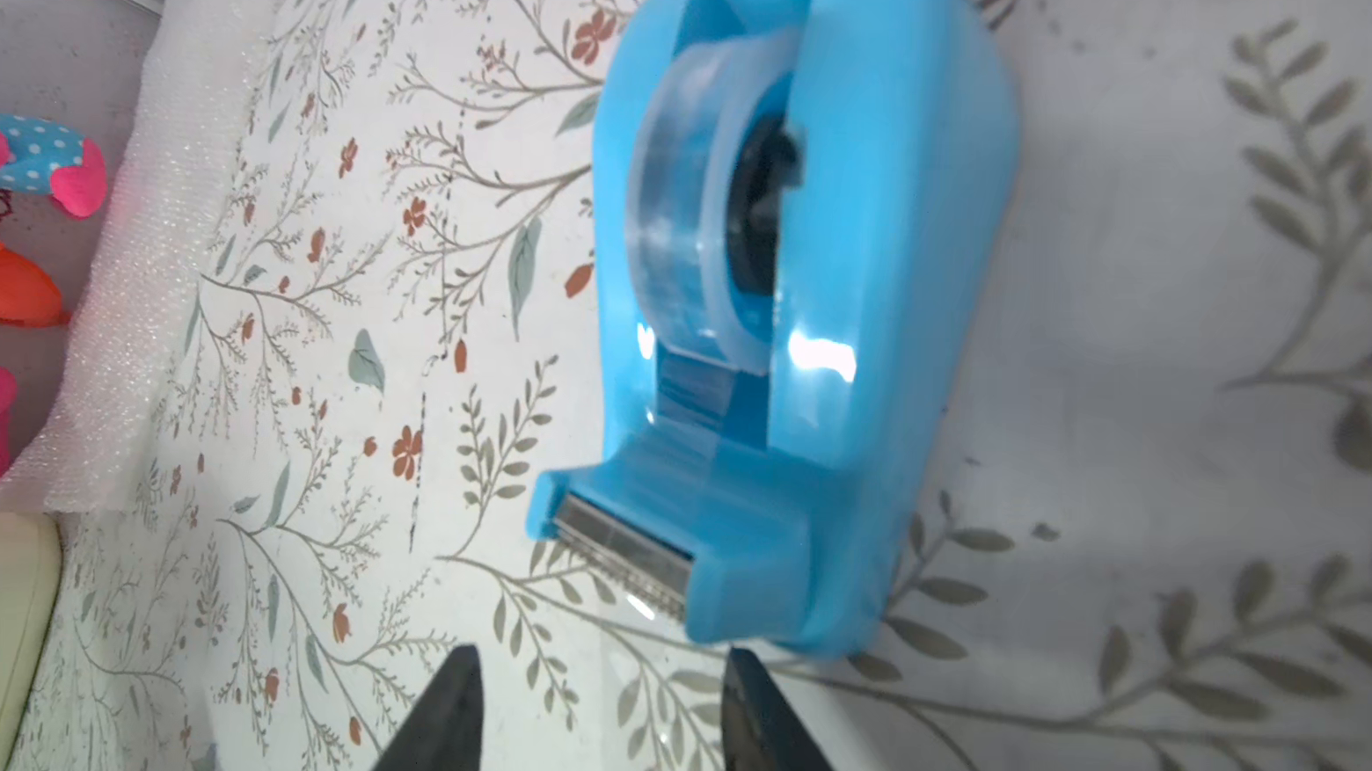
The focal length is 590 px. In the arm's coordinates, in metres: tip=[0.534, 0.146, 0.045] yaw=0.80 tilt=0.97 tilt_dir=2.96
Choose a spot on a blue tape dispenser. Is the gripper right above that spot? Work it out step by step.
Blue tape dispenser: pixel (810, 112)
Where the gripper would land: (694, 661)
Offset right in the image ≈ 0.046 m
Offset up in the image ≈ 0.069 m
Image right, in the arm's axes = (cos(yaw), sin(yaw)) = (cos(0.80), sin(0.80)) = (0.697, 0.717)
Image up, in the arm's axes = (-sin(yaw), cos(yaw)) = (-0.717, 0.697)
Move = offset right × image right + offset up × image up = 0.046 × (0.697, 0.717) + 0.069 × (-0.717, 0.697) = (-0.017, 0.081) m
New position = tip + move = (0.534, 0.146) + (-0.017, 0.081) = (0.517, 0.227) m
Distance to move = √((-0.017)² + 0.081²) = 0.083 m
Lined up (within 0.02 m)? 0.083 ≥ 0.02, so no
